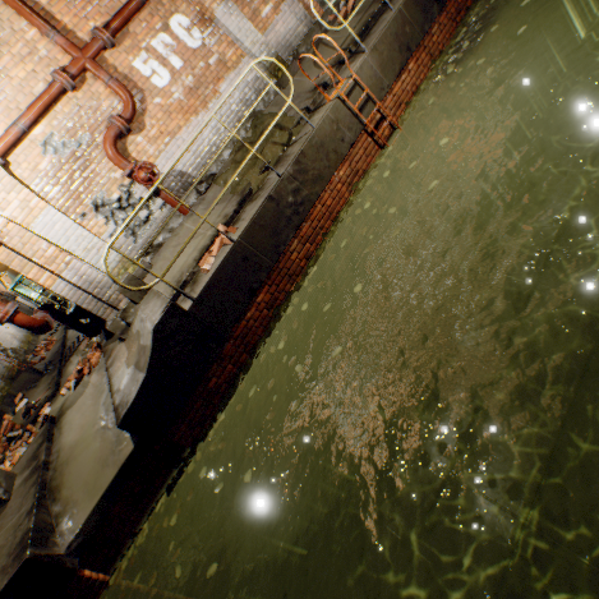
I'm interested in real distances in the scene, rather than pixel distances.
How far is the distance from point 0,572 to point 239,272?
15.3ft

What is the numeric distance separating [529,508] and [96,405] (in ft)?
23.0

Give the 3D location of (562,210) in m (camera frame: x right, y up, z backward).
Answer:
(5.27, 1.80, -7.80)

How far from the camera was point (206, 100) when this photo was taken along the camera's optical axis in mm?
7595

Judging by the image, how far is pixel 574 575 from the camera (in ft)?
17.7

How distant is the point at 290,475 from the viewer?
6.97 m

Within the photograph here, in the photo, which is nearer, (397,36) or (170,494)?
(170,494)

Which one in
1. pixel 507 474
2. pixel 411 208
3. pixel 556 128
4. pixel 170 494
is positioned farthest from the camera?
pixel 556 128

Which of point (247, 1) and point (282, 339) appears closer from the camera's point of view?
point (282, 339)

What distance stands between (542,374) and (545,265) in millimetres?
2159

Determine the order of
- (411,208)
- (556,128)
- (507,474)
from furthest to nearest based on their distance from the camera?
1. (556,128)
2. (411,208)
3. (507,474)

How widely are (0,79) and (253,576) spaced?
28.8 feet

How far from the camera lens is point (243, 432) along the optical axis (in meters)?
6.46

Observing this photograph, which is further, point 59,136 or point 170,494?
point 59,136

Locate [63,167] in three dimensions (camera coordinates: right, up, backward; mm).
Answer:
(-3889, 2202, -6754)

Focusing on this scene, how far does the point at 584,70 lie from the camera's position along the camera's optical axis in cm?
891

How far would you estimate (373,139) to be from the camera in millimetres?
6812

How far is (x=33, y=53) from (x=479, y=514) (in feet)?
32.8

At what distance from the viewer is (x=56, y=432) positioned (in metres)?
8.37

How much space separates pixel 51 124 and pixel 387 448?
7963mm

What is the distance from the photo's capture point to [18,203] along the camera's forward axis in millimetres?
6375

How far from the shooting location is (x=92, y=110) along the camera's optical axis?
680 centimetres

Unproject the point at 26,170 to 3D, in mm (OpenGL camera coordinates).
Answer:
(-4336, 2082, -6539)
